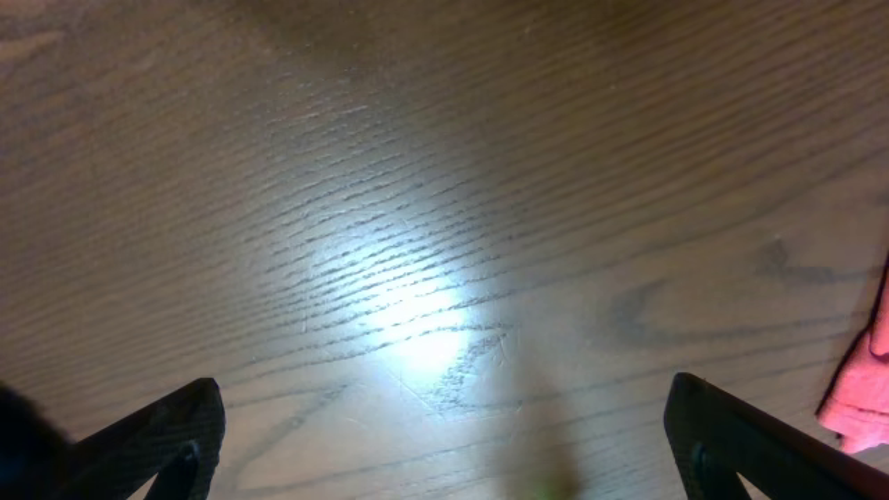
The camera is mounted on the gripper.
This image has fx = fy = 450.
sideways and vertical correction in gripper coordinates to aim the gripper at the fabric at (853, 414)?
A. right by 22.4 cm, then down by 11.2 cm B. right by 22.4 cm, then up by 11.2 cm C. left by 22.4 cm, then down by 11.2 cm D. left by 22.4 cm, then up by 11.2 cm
A.

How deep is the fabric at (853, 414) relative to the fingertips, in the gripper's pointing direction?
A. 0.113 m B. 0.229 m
A.

